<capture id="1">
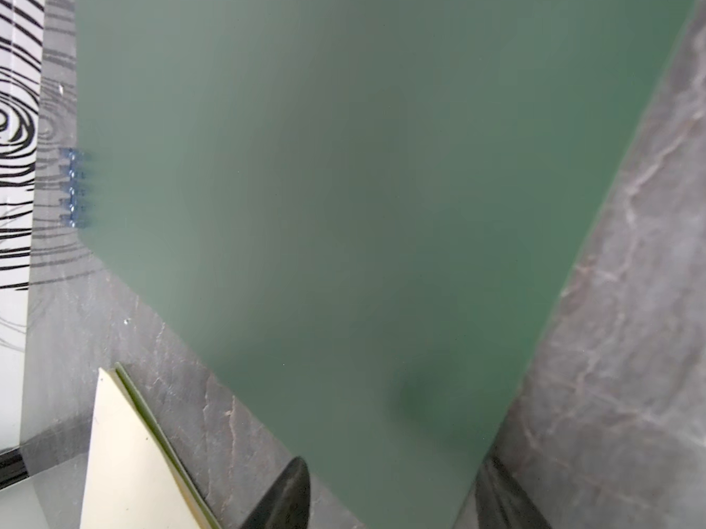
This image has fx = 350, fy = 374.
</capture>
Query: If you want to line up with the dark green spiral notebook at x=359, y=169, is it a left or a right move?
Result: left
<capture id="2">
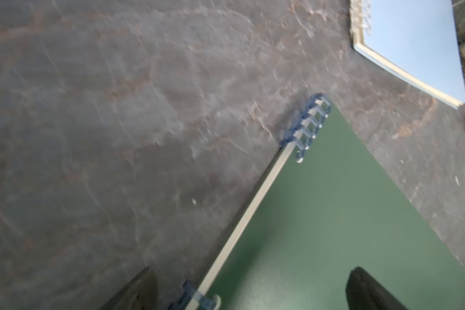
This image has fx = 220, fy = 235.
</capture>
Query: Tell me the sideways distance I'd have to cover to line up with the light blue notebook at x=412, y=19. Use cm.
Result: right 17
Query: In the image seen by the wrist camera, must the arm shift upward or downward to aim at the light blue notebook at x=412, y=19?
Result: up
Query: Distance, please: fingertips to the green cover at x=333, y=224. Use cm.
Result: 8
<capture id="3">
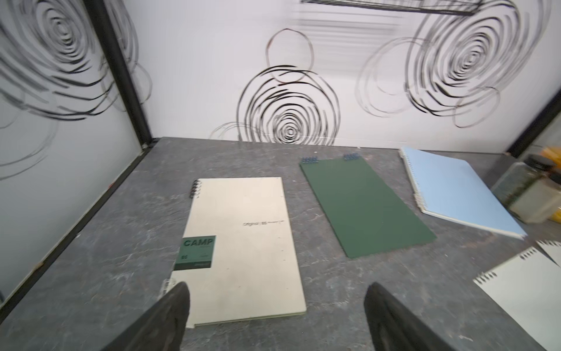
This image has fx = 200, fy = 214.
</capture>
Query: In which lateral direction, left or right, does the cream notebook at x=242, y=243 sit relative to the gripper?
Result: left
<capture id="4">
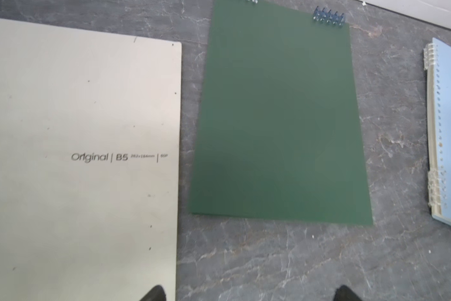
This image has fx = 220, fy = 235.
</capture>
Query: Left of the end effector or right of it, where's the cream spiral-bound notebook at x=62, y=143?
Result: left
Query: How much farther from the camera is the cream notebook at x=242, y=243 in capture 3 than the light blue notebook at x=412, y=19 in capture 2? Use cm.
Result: 9
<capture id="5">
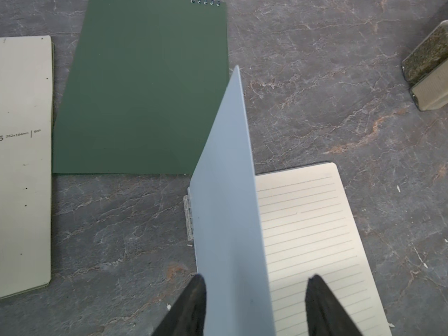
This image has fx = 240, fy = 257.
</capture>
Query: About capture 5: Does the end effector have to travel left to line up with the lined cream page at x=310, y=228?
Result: no
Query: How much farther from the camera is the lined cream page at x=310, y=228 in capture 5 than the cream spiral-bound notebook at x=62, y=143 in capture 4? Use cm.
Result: 10
